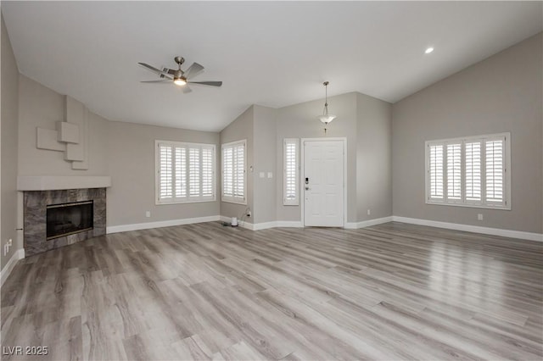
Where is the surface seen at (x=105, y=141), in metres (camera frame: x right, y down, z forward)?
(-3.76, -0.89, 5.68)

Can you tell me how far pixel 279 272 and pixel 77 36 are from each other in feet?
13.1

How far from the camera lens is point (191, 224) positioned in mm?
6668

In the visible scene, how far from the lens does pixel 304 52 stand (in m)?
4.02

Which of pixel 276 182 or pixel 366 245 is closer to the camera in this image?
pixel 366 245

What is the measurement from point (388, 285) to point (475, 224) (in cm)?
423

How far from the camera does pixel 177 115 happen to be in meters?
5.95

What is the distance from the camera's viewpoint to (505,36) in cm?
471

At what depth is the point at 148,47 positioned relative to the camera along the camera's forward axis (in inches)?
138

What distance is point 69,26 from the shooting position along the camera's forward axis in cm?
303

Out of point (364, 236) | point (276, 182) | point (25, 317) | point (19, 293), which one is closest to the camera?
point (25, 317)

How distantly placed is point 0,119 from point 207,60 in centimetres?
266

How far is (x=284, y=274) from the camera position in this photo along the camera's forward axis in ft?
10.6

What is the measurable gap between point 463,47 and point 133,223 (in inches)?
312

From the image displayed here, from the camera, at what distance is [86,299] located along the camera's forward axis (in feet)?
8.48

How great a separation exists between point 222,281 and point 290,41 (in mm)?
3475

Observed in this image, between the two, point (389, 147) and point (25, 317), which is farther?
point (389, 147)

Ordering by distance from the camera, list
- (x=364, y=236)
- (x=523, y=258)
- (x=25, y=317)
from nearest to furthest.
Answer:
(x=25, y=317) → (x=523, y=258) → (x=364, y=236)

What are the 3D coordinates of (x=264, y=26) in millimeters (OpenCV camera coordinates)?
(-97, -2070, 3365)

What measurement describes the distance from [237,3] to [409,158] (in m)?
5.71

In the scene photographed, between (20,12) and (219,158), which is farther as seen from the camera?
(219,158)

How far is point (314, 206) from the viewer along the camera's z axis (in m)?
6.19

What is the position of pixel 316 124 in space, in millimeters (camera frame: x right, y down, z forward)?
(1097, -1369, 6168)
